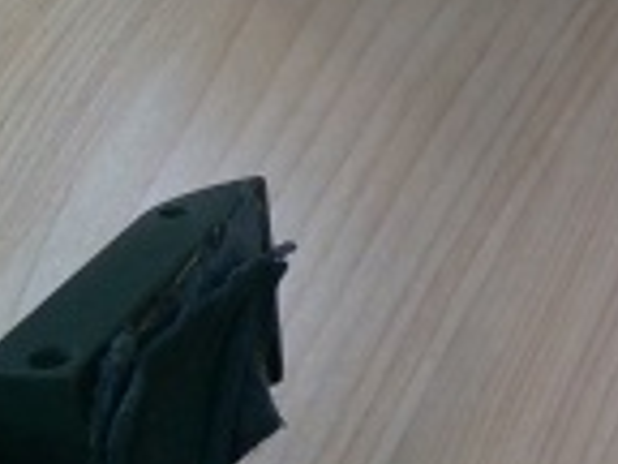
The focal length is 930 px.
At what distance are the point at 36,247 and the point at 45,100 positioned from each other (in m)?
0.030

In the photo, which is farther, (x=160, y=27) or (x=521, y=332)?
(x=160, y=27)

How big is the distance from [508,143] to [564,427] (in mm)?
61

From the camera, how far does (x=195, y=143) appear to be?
197mm

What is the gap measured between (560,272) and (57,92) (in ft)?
0.349

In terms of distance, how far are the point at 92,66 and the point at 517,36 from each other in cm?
8.9

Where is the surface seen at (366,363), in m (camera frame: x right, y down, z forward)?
(0.011, 0.025, 0.181)

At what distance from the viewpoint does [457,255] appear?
0.188m

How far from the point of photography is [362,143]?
0.197 metres

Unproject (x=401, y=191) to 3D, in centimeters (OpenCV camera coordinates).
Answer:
(1.9, -0.8, 19.3)

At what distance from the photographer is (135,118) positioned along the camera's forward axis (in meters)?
0.199

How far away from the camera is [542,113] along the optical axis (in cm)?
19.8

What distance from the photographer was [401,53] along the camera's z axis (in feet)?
0.668

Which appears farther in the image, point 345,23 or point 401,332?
point 345,23

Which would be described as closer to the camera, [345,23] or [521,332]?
[521,332]

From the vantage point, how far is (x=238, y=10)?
0.208 meters

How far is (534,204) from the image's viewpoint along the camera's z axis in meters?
0.191

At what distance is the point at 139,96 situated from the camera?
0.201 metres

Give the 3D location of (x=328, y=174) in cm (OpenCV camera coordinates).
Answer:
(0.5, -1.2, 19.4)

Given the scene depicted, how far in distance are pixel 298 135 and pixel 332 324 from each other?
0.133ft
